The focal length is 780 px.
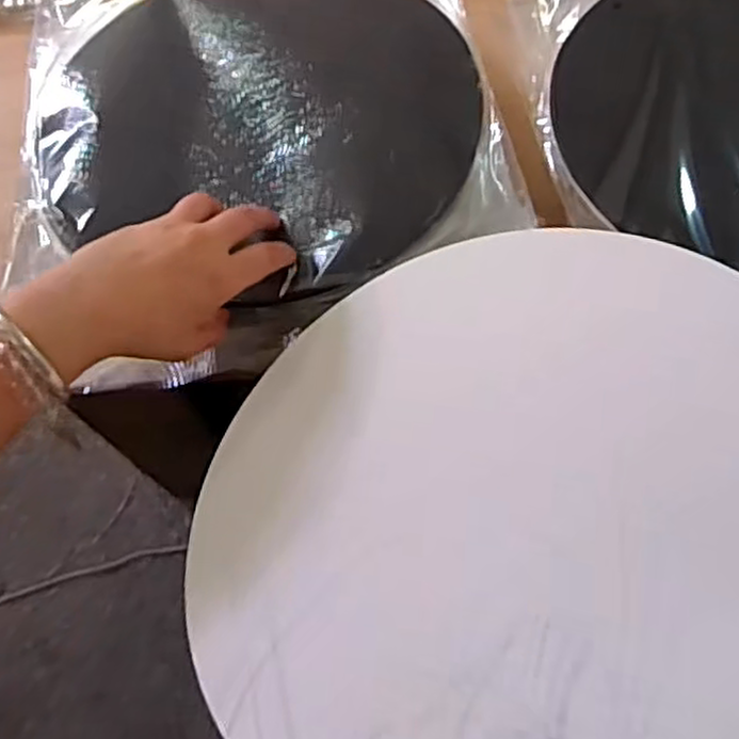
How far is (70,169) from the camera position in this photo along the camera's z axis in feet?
1.61

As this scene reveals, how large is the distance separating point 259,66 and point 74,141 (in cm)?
13.5

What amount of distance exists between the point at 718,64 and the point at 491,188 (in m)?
0.20

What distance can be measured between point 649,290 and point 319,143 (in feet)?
0.75

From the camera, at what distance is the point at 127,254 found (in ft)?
1.26

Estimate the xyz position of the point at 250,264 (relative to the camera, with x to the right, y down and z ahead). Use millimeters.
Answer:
(-65, -60, 417)

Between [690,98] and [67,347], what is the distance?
432mm

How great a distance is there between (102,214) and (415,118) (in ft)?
0.76

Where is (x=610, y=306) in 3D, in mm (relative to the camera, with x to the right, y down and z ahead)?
(124, -36, 399)

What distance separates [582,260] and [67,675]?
1088 mm

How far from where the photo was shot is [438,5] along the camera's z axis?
541 mm

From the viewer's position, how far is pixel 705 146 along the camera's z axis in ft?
1.64

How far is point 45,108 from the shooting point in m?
0.52

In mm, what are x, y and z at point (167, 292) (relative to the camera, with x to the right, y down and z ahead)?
(-103, -42, 392)

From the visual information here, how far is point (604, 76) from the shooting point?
1.622ft

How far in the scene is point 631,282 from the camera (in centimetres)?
40.0

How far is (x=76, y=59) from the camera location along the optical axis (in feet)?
1.76

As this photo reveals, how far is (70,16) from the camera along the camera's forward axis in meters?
0.55
